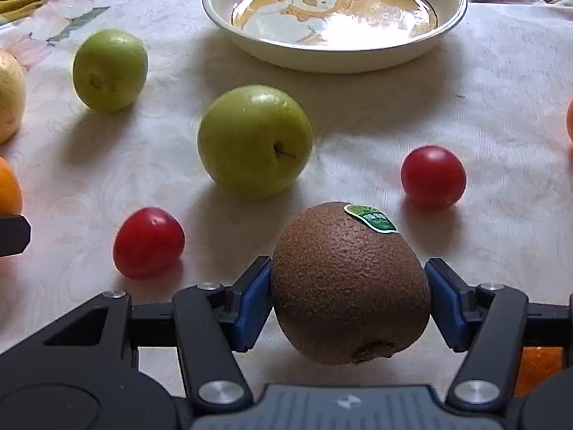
Q: Is the kiwi sitting left or right of the green fruit at <109, 63> in the photo?
A: right
Q: Does the kiwi measure under 7cm across? Write 1 for yes and 0 for no.
A: 1
Q: The green fruit at <109, 63> stays put; to reach it, must the kiwi move farther from the camera or closer to it?
A: farther
Q: The green fruit at <109, 63> is the goal: which vertical direction on screen gets the kiwi there?
A: up
